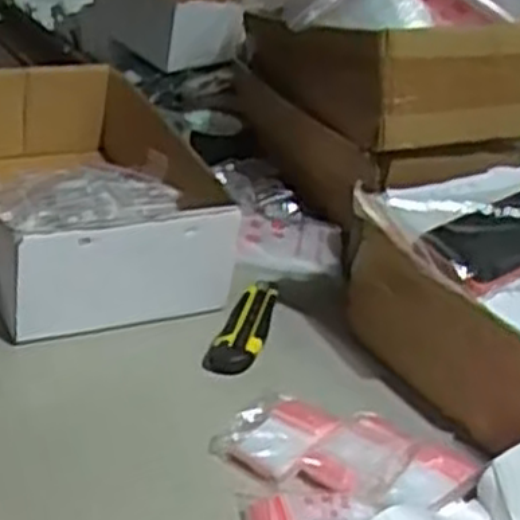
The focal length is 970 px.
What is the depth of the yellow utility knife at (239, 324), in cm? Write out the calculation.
Opposite edges: (274, 284), (217, 374)
Physical size parallel to the image plane ≈ 9.4 cm
Size in pixels = sqrt((274 - 217)^2 + (374 - 284)^2) = 107 px
Distance = focal length * physical size / size in pixels = 970 * 9.4 / 107 = 85.2 cm
